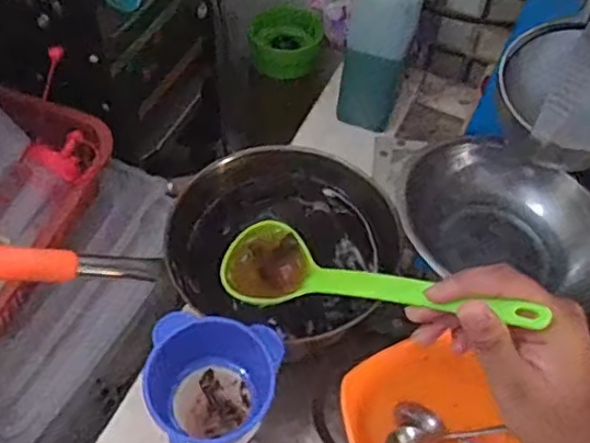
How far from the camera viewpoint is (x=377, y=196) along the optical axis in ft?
1.954

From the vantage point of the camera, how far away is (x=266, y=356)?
0.472m

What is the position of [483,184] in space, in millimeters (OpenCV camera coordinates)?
(163, -33, 577)

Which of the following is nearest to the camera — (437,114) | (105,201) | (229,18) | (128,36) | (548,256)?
(548,256)

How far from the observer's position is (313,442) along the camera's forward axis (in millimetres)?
570

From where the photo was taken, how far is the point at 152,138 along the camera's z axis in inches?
30.87

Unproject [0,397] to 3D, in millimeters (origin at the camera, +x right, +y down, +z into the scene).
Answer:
(-261, 154, 596)

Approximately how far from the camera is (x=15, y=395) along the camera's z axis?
0.603 meters

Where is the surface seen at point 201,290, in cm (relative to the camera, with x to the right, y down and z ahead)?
(-8.0, 5.7, 57.0)

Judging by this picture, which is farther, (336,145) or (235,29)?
(235,29)

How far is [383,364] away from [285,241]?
12.2cm

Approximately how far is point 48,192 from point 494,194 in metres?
0.406

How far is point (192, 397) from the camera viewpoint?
19.53 inches

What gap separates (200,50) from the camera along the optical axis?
31.86 inches

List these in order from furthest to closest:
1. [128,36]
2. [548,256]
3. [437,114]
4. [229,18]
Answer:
[229,18] → [437,114] → [128,36] → [548,256]

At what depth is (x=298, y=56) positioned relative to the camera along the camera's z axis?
832mm

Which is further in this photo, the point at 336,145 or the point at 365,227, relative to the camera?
the point at 336,145

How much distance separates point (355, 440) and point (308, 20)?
1.675ft

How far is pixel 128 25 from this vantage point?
62.7cm

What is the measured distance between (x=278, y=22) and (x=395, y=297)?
0.529m

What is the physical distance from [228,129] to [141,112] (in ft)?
0.917

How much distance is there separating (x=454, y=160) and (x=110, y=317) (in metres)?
0.361

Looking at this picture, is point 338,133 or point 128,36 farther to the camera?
point 338,133
